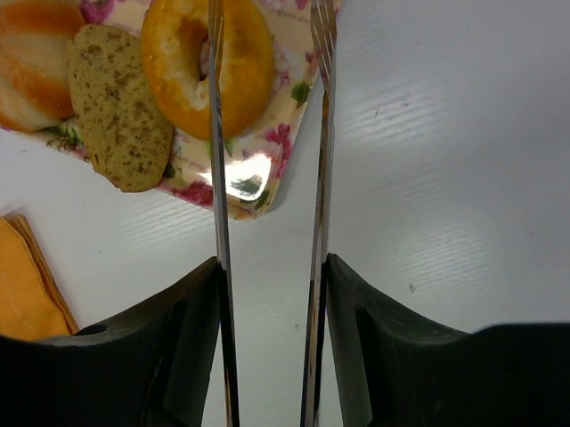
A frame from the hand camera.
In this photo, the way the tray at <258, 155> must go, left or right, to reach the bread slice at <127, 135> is left.
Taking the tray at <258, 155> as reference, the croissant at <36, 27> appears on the left side in the photo.
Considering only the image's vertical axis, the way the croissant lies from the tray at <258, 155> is up.
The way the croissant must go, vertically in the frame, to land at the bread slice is down.
